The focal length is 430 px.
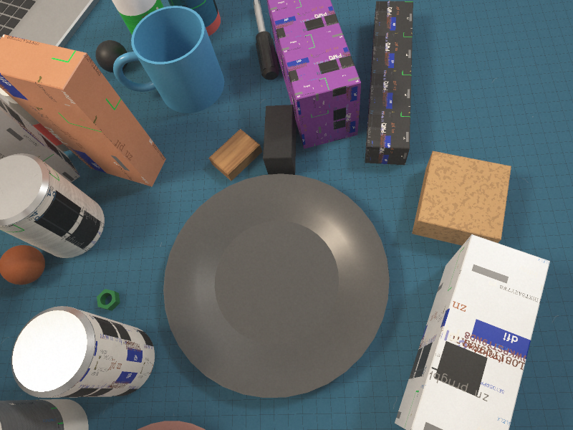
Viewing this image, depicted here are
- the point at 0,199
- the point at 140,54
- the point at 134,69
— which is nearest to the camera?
the point at 0,199

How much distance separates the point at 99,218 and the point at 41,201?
0.307 ft

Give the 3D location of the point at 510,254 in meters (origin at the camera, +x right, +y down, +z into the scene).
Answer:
(0.174, 0.031, 0.336)

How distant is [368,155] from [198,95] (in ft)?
0.703

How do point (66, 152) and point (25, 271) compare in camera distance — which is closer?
point (25, 271)

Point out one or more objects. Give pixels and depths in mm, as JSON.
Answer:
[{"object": "box", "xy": [316, 69], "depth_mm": 427}, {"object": "ball", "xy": [109, 54], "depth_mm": 546}, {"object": "plate", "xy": [276, 285], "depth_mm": 441}]

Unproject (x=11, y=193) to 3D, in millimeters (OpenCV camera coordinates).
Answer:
(-250, -20, 393)

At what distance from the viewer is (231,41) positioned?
1.894 ft

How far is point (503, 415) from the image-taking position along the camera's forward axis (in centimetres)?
29.6

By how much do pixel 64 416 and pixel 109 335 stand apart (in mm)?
105

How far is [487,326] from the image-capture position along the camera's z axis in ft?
1.045

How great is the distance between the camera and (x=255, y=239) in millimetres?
463

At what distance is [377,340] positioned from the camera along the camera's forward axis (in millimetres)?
414

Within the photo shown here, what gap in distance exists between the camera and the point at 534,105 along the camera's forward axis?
1.605ft

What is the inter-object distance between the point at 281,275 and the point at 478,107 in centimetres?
29.7

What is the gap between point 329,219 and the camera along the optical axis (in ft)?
1.491

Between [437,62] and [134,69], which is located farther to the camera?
[134,69]

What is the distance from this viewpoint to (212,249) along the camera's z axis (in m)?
0.460
